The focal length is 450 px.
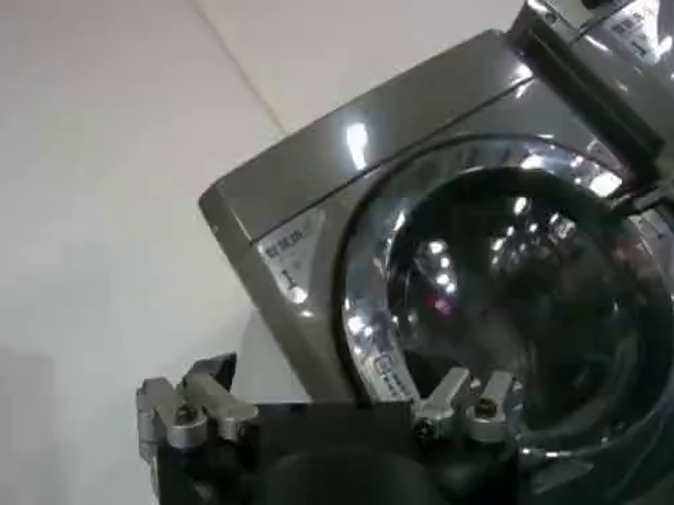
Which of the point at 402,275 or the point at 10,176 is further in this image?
the point at 10,176

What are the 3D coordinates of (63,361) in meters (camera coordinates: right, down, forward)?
(-0.817, 0.326, 1.289)

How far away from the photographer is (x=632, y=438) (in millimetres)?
647

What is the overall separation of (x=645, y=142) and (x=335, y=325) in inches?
24.31

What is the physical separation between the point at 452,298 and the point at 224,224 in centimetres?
39.0

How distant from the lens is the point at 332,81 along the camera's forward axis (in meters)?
1.693

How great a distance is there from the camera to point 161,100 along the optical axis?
5.368 ft

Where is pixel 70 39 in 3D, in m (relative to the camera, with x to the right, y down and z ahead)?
(-1.041, -0.834, 1.697)

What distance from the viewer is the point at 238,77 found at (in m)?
1.686

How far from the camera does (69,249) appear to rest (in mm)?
1413

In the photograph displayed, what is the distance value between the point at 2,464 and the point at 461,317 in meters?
1.303

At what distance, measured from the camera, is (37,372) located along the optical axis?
1270 millimetres

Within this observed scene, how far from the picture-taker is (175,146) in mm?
1577

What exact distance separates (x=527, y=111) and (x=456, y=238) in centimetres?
25.6

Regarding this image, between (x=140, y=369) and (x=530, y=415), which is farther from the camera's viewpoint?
(x=140, y=369)

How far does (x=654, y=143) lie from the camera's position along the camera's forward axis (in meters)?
0.797

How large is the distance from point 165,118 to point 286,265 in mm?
1173

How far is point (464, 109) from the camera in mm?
793

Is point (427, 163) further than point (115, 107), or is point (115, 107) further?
point (115, 107)

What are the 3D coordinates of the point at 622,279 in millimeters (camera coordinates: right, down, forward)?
(448, 42, 742)

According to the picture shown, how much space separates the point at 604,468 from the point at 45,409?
53.32 inches
